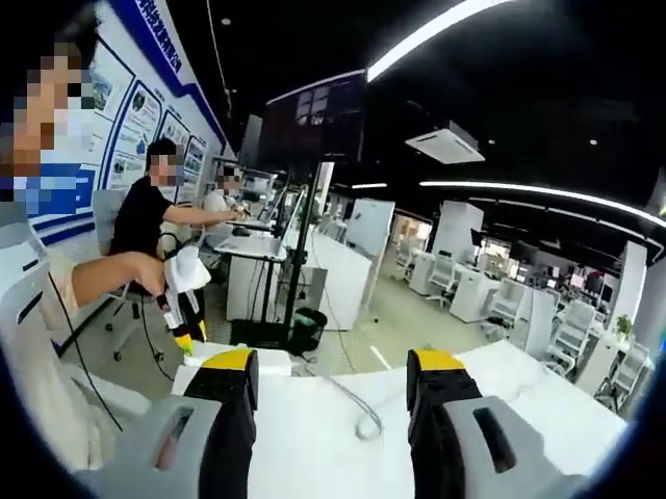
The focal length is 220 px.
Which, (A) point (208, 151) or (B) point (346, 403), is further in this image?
(A) point (208, 151)

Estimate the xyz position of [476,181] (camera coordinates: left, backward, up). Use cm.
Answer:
(-279.8, -343.3, 139.4)

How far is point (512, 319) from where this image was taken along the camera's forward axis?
228.5cm

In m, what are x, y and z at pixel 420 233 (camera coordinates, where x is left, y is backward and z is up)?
(-2.175, -5.058, 0.481)

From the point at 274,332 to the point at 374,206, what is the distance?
1.77 meters

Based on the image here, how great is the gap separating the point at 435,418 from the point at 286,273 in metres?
1.79

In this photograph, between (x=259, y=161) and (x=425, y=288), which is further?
(x=425, y=288)

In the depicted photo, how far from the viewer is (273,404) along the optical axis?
0.30 meters

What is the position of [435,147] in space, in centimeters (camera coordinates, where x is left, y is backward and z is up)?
(-154.8, -274.8, 158.9)

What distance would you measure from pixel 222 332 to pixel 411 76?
3089 mm

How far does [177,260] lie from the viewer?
0.32m

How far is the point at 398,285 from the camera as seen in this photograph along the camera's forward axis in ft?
14.28

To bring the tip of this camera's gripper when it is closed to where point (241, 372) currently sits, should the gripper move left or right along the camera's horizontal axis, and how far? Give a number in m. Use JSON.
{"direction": "left", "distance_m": 0.053}

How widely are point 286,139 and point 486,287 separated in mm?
3549

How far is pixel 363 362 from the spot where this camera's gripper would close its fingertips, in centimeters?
174.9

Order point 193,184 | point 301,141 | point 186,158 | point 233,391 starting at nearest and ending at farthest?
1. point 233,391
2. point 301,141
3. point 186,158
4. point 193,184

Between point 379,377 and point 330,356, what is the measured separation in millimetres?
1322

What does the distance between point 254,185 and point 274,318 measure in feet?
10.80

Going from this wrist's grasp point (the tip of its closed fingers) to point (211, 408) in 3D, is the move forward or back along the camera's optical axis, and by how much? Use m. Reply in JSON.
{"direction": "back", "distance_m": 0.073}

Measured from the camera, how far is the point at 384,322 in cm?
249.0

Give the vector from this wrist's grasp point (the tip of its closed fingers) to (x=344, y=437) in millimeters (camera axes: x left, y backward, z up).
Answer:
(-10, -138, -248)

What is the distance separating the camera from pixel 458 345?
7.123ft

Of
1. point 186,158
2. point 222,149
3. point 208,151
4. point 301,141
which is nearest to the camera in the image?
point 301,141

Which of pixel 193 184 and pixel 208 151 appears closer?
pixel 193 184

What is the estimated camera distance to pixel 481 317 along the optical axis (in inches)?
121.12

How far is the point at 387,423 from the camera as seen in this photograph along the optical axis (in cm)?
30.6

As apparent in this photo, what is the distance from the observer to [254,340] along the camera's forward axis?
151.8 cm
